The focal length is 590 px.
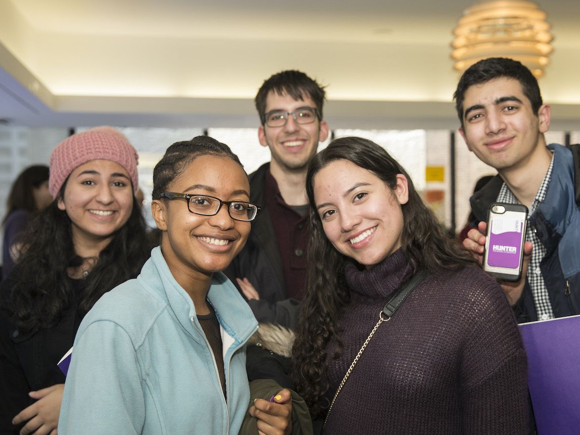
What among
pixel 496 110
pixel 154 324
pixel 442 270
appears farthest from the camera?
pixel 496 110

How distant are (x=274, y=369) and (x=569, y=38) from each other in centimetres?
751

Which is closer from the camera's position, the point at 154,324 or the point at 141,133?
the point at 154,324

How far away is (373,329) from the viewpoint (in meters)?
1.63

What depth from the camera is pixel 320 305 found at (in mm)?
1776

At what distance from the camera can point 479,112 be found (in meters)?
2.02

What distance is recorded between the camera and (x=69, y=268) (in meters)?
2.15

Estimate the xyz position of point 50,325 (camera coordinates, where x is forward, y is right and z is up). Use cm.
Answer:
(198, -79, -36)

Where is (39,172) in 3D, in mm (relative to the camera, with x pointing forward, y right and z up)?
(4869, -2036, 364)

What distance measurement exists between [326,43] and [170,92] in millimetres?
2098

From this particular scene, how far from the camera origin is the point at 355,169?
168 cm

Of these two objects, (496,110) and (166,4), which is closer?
(496,110)

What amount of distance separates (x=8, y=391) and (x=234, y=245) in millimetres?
1060

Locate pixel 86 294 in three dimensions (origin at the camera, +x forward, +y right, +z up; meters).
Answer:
(2.03, -0.69, -0.26)

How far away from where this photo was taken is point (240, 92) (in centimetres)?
755

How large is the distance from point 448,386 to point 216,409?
578 mm

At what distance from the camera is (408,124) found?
8044 mm

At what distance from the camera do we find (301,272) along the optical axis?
8.13 feet

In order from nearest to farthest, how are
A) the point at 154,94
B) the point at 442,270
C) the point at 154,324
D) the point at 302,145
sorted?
the point at 154,324
the point at 442,270
the point at 302,145
the point at 154,94

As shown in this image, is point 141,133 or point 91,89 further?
point 141,133

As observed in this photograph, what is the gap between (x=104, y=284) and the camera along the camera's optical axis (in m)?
2.03

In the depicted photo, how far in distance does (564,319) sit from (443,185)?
826 centimetres

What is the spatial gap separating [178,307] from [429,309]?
0.64 m
